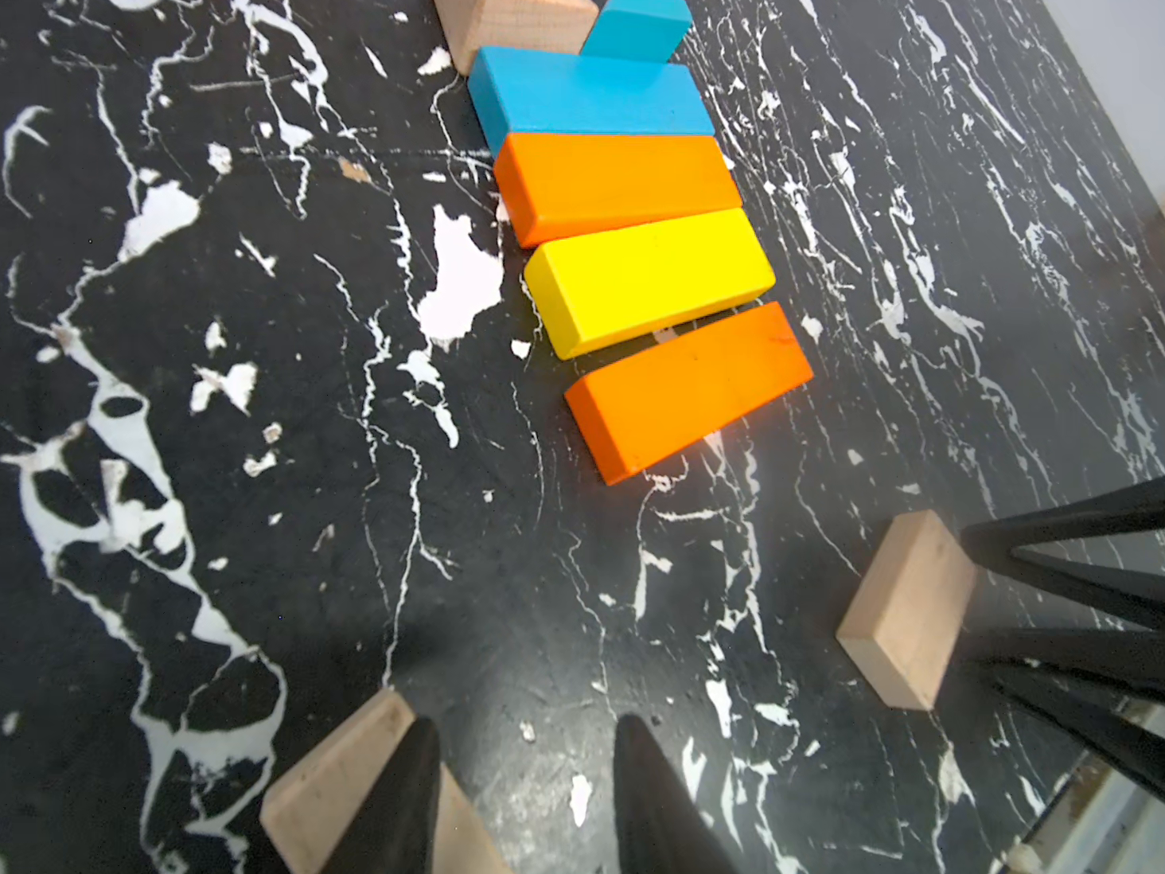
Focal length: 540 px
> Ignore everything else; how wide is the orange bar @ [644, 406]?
2.8 centimeters
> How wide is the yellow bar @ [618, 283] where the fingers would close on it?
3.2 centimeters
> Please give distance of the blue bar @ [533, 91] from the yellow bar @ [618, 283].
6.4 centimeters
